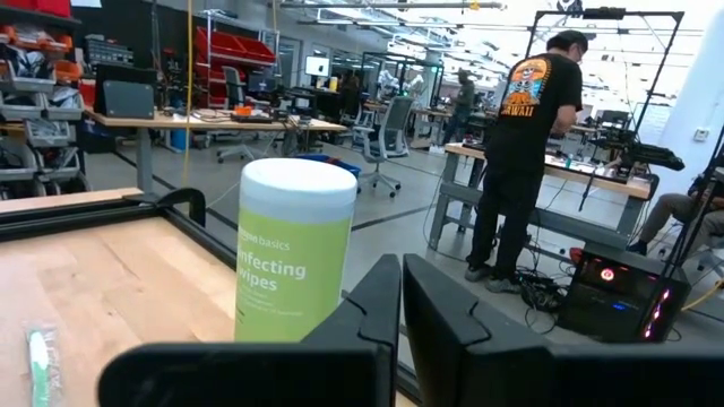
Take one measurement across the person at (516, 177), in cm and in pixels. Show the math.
Physical size ≈ 152.4 cm
Endpoints: (483, 278), (565, 30)
Apparent size = sqrt((565 - 483)^2 + (278 - 30)^2) = 261 px
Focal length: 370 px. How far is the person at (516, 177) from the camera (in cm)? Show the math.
Depth = focal length * physical size / apparent size = 370 * 152.4 / 261 = 216.0 cm
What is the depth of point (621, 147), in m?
2.23
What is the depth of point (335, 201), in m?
0.31
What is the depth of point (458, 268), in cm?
255.1
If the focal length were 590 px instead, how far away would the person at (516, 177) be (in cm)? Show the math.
Depth = focal length * physical size / apparent size = 590 * 152.4 / 261 = 344.5 cm
